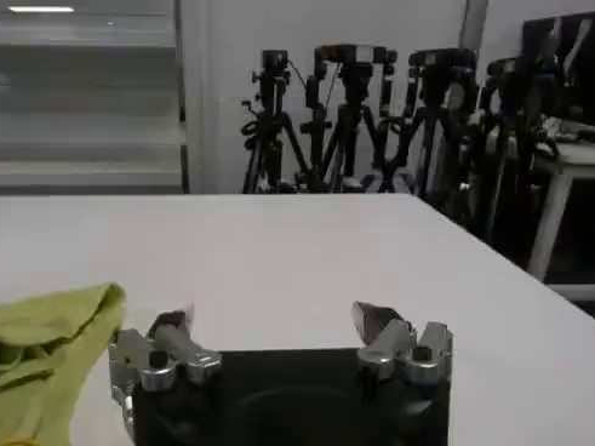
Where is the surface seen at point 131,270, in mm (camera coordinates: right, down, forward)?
(-190, 55, 446)

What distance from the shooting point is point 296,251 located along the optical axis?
0.518 metres

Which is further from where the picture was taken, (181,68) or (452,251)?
(181,68)

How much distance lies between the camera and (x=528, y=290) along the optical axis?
449 millimetres

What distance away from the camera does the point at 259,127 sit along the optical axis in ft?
3.983

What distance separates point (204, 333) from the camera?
34.6 centimetres

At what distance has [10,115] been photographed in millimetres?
1339

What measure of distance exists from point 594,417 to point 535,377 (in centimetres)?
4.2

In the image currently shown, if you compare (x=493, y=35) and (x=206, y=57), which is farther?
(x=493, y=35)

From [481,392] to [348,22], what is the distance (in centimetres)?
159.6

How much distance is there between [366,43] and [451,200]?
767 millimetres

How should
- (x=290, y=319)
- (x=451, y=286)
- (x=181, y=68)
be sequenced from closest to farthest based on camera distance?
(x=290, y=319) → (x=451, y=286) → (x=181, y=68)

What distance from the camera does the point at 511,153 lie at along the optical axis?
1369 millimetres

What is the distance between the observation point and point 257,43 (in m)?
1.562

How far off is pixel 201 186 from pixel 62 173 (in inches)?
23.31

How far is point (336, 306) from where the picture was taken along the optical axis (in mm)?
399

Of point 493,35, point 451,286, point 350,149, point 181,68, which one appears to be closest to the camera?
point 451,286

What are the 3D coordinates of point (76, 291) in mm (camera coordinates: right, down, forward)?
(-213, 66, 370)

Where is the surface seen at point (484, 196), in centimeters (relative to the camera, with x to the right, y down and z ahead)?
(63.3, -8.8, 141.4)

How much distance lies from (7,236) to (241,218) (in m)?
0.327

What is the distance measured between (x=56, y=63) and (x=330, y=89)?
3.166 ft

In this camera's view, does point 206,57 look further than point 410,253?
Yes

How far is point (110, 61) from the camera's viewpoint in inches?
52.73
